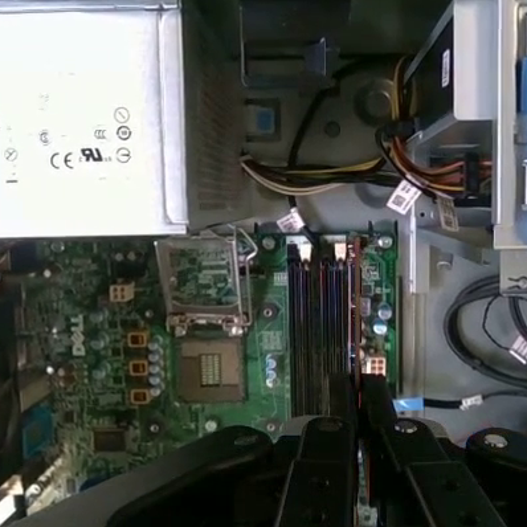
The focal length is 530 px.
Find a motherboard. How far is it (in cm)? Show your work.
Pixel: (170, 340)
Opposite edges: (46, 370), (398, 349)
Apparent size = √((398 − 46)² + (370 − 349)²) = 353 px
True size ≈ 22.2 cm
Depth = focal length × true size ÷ apparent size = 530 × 22.2 ÷ 353 = 33.3 cm
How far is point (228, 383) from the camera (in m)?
0.330
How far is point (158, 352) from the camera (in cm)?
32.9
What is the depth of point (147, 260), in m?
0.324
